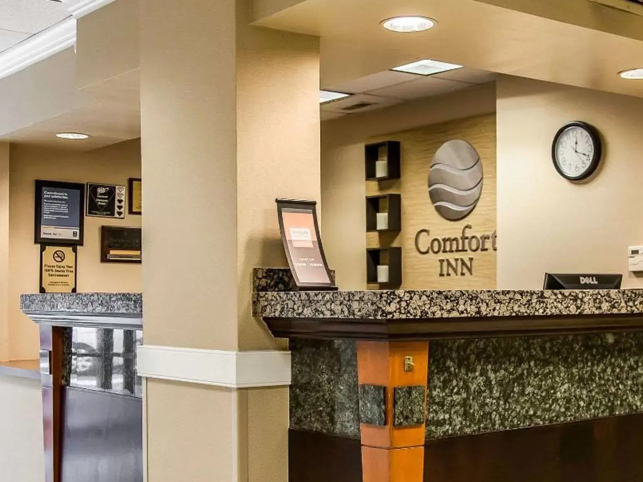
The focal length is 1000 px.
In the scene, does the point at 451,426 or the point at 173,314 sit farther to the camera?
the point at 173,314

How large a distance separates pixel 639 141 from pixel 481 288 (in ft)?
5.94

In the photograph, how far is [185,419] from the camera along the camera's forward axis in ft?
12.2

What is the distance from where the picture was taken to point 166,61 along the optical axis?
12.8 feet

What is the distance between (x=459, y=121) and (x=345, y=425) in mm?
3488

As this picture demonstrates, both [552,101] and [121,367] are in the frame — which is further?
[552,101]

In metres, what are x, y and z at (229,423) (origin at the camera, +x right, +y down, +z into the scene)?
(-0.31, 0.63, 3.48)

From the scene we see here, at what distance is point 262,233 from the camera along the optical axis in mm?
3508

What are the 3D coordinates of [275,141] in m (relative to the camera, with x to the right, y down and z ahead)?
(-0.16, -0.35, 3.56)

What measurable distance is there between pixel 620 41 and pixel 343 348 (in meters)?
1.60

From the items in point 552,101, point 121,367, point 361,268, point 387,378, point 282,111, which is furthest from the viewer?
point 361,268

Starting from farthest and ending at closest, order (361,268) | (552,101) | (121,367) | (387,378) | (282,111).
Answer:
1. (361,268)
2. (552,101)
3. (121,367)
4. (282,111)
5. (387,378)

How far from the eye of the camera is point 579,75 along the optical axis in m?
4.28

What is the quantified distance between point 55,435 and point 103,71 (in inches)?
72.2

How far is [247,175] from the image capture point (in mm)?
3478

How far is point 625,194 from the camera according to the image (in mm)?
4967

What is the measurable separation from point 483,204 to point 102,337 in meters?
2.58

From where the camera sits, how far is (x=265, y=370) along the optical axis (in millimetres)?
3463

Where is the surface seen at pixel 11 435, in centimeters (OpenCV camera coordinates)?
(-174, 110, 582)

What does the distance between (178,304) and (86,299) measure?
990mm

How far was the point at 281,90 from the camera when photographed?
11.7ft

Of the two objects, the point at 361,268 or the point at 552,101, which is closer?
the point at 552,101

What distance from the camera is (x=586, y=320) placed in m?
3.35
